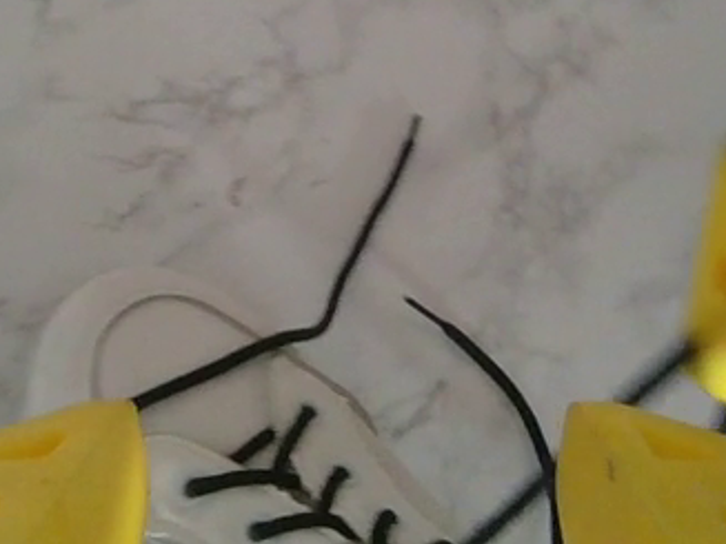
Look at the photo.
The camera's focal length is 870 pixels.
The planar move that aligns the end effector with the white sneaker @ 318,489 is 1 cm left and 10 cm down.
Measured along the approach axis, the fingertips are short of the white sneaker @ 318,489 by 8 cm.
